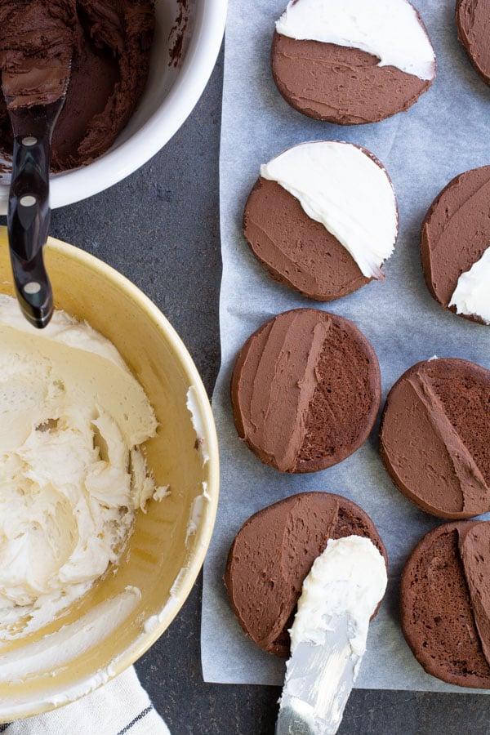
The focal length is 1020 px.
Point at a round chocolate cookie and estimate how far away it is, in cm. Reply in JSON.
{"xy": [285, 559], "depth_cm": 59.0}
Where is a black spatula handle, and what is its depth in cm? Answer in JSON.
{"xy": [30, 224], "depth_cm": 46.5}
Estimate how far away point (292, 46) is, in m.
0.605
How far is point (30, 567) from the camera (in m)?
0.548
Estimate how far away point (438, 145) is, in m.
0.622
